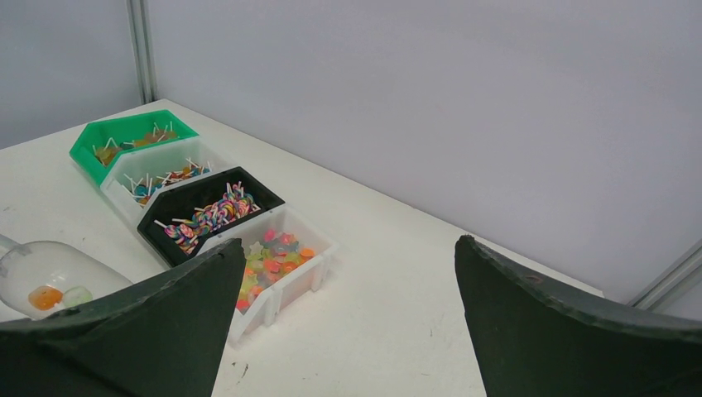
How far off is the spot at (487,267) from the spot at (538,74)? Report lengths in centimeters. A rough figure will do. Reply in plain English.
The Euclidean distance from the spot at (538,74) to the spot at (487,267) measures 54 cm.
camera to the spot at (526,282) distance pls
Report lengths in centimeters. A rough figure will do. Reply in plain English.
The depth of the spot at (526,282) is 9 cm.
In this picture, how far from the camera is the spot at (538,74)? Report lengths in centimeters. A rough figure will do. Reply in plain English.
The spot at (538,74) lies at roughly 54 cm from the camera.
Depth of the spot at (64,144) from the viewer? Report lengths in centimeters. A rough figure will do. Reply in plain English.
The distance from the camera to the spot at (64,144) is 69 cm.
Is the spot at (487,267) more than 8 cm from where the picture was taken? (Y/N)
Y
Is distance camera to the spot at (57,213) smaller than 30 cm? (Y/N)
N
